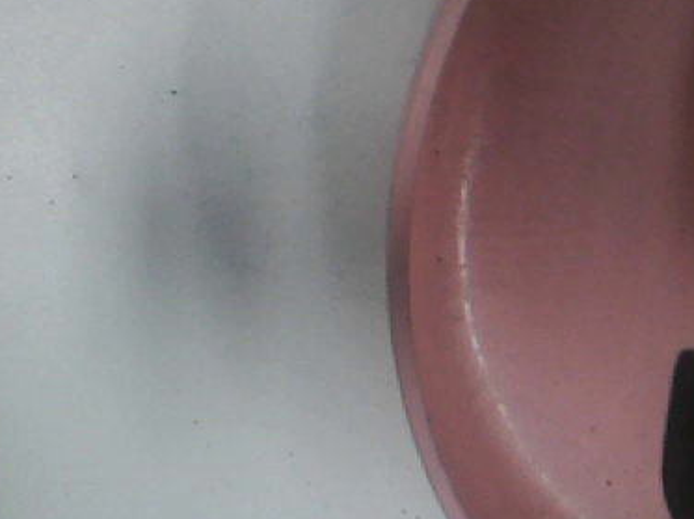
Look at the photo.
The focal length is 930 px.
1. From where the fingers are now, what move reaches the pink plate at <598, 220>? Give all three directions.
5.5 centimeters to the right / 0.4 centimeters up / 6.0 centimeters forward
